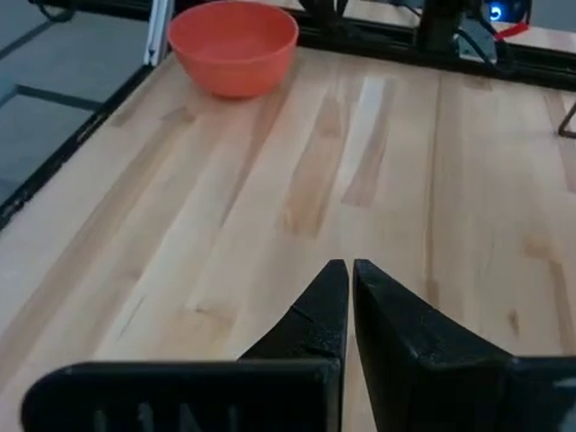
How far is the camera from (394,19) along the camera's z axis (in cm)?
60.7

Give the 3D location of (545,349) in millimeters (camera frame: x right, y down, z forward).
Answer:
(198, 103, 284)

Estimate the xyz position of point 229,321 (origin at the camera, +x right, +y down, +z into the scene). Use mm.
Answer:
(-44, 81, 306)

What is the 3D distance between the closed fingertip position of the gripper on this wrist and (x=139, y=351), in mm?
238

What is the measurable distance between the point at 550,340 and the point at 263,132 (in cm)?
34.1

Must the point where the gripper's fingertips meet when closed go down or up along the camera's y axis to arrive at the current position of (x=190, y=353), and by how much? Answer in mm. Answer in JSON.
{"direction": "down", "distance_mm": 81}

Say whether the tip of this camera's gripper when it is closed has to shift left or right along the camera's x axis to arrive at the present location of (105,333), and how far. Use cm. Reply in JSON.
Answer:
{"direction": "left", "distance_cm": 15.5}

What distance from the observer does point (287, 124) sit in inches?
18.04

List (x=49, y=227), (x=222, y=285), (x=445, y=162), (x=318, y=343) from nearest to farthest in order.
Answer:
(x=318, y=343) < (x=222, y=285) < (x=49, y=227) < (x=445, y=162)

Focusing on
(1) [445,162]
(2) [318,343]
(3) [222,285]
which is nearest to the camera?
(2) [318,343]

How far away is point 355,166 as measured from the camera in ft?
1.35

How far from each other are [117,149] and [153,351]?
0.24m

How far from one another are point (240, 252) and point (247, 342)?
0.267 feet

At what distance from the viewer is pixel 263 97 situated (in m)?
0.49

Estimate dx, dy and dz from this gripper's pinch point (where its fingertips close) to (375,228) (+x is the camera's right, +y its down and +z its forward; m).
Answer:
(0.062, -0.007, 0.253)

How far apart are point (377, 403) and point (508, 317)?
0.27 metres

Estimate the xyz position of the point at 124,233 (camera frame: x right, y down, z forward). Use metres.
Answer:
(-0.145, 0.015, 0.362)

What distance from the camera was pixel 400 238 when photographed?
35.3cm

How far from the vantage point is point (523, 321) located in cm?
29.9

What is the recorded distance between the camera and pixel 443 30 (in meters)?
0.50

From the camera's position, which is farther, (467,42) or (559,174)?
(467,42)

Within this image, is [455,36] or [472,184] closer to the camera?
[472,184]

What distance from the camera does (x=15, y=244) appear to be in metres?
0.36

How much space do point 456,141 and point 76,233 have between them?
40.2 cm

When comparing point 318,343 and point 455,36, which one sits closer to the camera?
point 318,343

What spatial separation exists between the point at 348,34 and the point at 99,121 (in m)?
0.35

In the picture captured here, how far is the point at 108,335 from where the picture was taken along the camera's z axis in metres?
0.30
